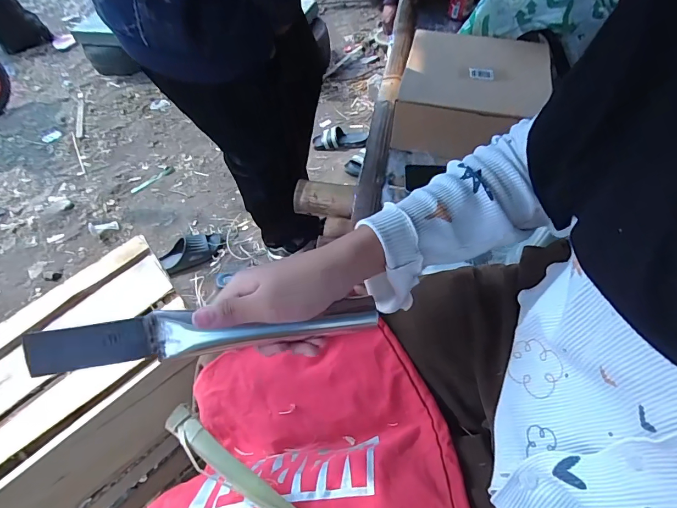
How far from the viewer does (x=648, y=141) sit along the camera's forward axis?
213mm

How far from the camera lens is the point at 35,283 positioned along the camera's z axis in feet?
4.391

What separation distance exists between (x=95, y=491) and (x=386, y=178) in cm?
73.6

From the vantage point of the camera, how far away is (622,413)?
0.762 ft

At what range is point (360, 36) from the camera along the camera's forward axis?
7.573 ft

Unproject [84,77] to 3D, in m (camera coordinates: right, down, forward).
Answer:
(-1.421, -0.987, 2.218)

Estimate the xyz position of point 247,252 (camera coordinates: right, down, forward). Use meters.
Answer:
(-0.306, -0.006, 1.332)

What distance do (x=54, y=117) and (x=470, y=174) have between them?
2351 millimetres

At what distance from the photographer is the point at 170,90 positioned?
0.648 meters

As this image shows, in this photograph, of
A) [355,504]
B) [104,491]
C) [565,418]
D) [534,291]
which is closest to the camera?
[565,418]

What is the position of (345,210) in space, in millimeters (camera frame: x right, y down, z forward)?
(13, -76, 688)

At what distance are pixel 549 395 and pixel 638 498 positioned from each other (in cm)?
8.6

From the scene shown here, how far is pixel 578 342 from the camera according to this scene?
0.261 m

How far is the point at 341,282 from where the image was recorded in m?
0.318

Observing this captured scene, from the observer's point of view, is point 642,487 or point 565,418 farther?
point 565,418

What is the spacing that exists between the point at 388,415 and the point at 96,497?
608 mm

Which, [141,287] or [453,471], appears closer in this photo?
[453,471]

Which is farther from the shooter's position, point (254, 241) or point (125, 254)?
point (254, 241)

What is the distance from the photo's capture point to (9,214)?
1.579m

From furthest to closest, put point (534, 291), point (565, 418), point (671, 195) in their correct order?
point (534, 291), point (565, 418), point (671, 195)

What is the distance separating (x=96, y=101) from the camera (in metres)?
2.081

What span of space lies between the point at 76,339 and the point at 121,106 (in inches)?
84.55

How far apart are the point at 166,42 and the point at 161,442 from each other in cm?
67.6
